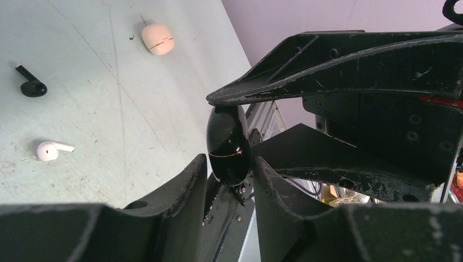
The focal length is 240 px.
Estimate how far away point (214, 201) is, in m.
0.413
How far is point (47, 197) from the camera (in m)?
0.212
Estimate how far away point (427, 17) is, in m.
0.531
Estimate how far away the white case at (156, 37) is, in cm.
33.5
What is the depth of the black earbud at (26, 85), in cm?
21.6
